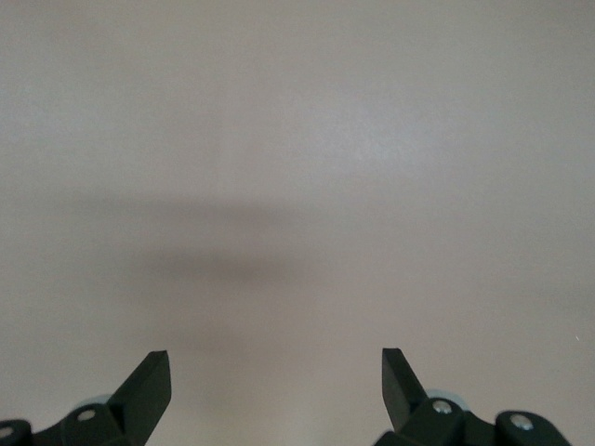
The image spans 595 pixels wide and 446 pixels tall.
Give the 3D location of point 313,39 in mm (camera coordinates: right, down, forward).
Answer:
(19, -255, 494)

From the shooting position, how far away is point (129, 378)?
125mm

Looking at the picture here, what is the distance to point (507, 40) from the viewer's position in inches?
19.23

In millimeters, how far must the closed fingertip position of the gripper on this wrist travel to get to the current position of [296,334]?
412

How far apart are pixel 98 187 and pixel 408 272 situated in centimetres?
48.1

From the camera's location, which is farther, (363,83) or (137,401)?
(363,83)

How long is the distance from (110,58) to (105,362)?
46.7 centimetres

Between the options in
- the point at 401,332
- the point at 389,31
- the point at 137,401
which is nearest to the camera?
the point at 137,401

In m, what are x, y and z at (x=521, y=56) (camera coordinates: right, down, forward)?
(0.305, -0.232, 0.491)

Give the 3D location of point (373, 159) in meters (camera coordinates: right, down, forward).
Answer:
(0.106, -0.094, 0.518)

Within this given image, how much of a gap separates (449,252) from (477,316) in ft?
0.37

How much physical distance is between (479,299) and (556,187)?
0.20 m

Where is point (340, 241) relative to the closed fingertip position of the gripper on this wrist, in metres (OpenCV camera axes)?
(0.071, -0.035, 0.372)

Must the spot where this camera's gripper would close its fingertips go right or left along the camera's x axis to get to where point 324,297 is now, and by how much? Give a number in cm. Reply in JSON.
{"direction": "right", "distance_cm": 4.9}

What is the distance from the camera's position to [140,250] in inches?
21.47

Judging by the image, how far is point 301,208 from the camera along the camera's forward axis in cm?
53.0

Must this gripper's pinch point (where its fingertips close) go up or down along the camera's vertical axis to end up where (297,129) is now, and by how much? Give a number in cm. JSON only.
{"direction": "up", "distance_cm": 19.5}

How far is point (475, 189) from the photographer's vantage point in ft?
1.70

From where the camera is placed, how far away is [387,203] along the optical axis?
1.725 feet

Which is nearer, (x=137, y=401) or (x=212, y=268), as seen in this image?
(x=137, y=401)

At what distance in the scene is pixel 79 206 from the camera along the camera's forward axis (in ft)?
1.76

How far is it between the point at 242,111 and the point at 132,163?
17.8cm

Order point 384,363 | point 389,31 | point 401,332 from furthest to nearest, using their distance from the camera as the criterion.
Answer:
1. point 401,332
2. point 389,31
3. point 384,363

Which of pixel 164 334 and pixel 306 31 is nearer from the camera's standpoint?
pixel 306 31

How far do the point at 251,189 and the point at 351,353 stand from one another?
0.979 ft

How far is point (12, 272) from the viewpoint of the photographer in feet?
1.82

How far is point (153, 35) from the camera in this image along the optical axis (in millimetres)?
497
